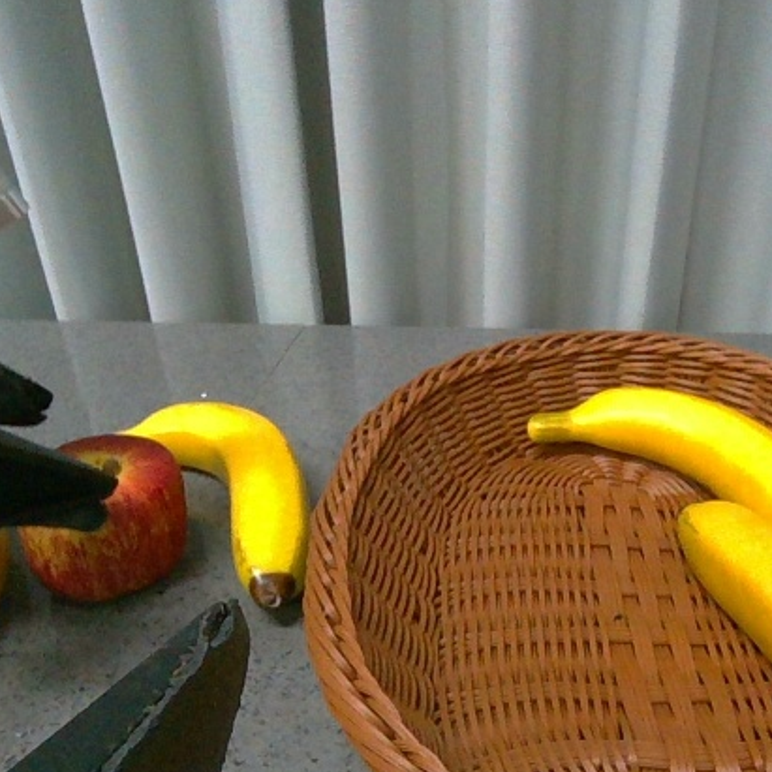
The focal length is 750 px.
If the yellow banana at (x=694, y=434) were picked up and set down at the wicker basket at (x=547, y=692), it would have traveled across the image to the left.
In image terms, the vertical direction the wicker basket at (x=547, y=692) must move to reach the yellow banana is up.
